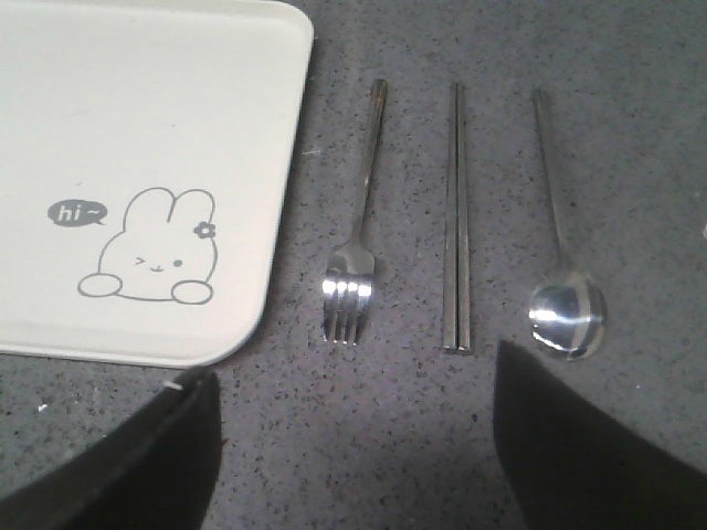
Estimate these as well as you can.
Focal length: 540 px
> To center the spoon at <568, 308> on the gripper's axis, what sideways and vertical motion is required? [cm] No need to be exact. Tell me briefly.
Move the gripper 11 centimeters right and 5 centimeters down.
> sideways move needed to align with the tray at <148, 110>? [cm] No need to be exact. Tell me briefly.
My estimate is 13 centimeters left.
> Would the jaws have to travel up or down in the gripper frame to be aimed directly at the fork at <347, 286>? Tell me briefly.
You'd move down.
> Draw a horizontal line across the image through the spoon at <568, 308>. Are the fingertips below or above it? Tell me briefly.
In the image, the fingertips are below the spoon at <568, 308>.
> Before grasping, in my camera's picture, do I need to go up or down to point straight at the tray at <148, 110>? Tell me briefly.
Up, in the image.
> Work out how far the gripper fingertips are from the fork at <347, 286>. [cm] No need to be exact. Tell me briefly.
I'd put it at 16 centimeters.
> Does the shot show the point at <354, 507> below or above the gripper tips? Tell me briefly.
In the shot, the point at <354, 507> is below the gripper tips.
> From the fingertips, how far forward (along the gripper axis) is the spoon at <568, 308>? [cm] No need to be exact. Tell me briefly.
15 centimeters along the approach axis.
